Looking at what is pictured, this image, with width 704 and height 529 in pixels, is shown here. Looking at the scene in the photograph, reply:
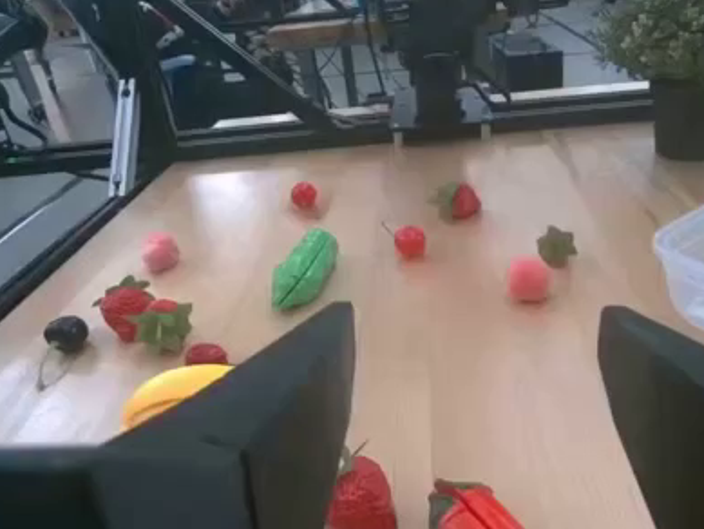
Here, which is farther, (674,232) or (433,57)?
(433,57)

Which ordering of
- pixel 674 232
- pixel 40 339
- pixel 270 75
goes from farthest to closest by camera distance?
pixel 270 75 → pixel 40 339 → pixel 674 232

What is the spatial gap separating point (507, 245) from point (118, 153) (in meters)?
0.50

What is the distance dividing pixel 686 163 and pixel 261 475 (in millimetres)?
609

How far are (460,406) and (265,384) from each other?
0.849 feet

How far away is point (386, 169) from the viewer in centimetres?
65.5

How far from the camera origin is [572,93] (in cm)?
76.1

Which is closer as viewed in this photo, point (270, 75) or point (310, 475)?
point (310, 475)

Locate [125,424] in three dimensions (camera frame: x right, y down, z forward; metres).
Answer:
(-0.117, 0.084, 0.324)

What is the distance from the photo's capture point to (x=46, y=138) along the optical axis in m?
0.88

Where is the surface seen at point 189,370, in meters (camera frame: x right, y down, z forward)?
(-0.087, 0.057, 0.332)

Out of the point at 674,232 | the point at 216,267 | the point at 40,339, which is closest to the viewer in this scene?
the point at 674,232

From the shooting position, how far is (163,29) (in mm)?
753

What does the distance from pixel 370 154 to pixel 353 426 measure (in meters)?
0.45

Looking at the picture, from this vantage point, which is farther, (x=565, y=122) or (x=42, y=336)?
(x=565, y=122)

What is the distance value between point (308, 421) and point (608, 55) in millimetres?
554

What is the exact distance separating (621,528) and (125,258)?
46.4 centimetres

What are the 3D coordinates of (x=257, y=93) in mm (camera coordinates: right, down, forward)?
(-134, -249, 862)

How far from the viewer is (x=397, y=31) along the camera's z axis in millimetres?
531

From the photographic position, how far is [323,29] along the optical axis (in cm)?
203.3

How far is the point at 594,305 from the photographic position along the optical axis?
37.4 centimetres

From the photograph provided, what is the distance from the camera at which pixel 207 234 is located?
0.57 m

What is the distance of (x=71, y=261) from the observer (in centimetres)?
56.5
